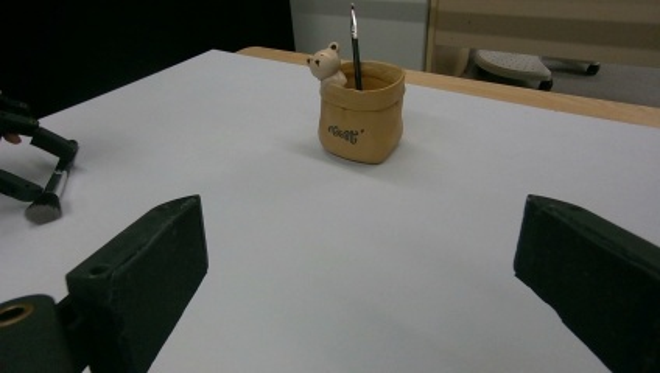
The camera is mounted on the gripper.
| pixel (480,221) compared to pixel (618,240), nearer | pixel (618,240) |
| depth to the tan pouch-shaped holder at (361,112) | 29cm |
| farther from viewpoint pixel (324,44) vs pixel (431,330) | pixel (324,44) |
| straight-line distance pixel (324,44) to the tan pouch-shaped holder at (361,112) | 157cm |
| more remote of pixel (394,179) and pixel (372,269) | pixel (394,179) |
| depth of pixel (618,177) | 28cm |
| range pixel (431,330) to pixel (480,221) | 10cm |
